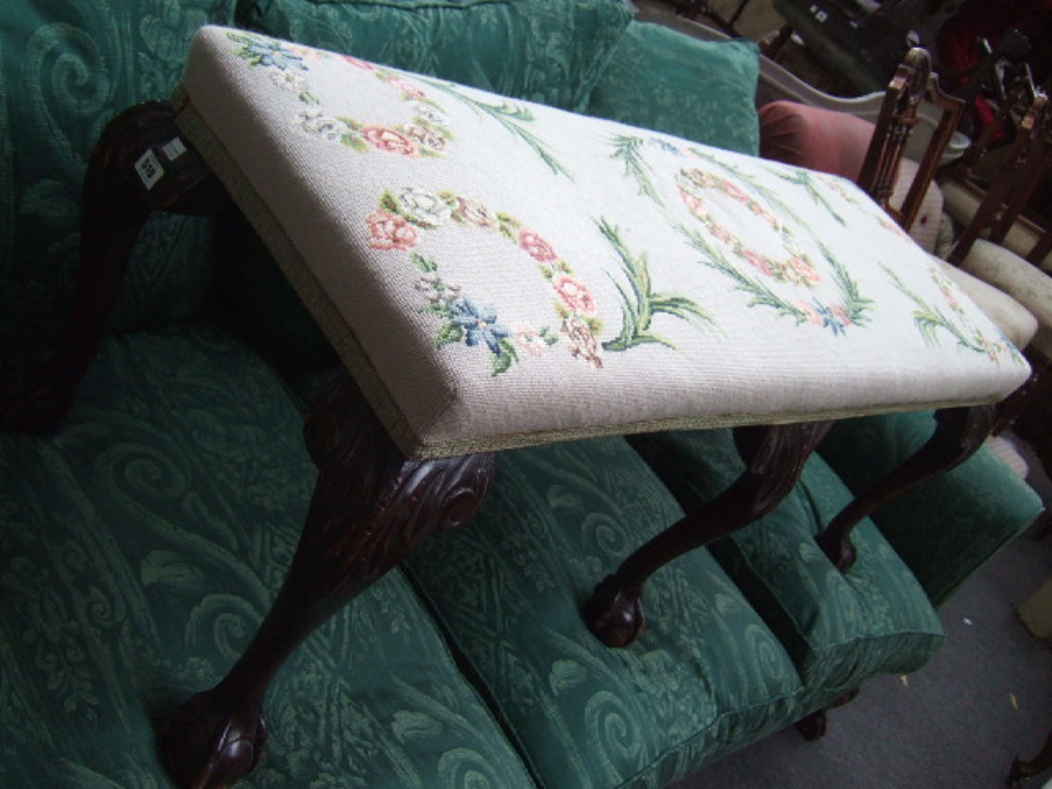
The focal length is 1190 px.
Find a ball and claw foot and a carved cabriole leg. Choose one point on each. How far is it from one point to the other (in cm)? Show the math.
Ball and claw foot: pixel (615, 613), depth ≈ 134.3 cm
Carved cabriole leg: pixel (705, 521), depth ≈ 127.5 cm
Gap in the image plane ≈ 14.5 cm
Depth gap = 134.3 − 127.5 = 6.8 cm
Straight-line distance = √(gap in the image plane² + depth gap²) = √(14.5² + 6.8²) = 16.0 cm
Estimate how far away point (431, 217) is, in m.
0.93
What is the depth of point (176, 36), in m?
1.15
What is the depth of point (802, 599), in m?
1.63
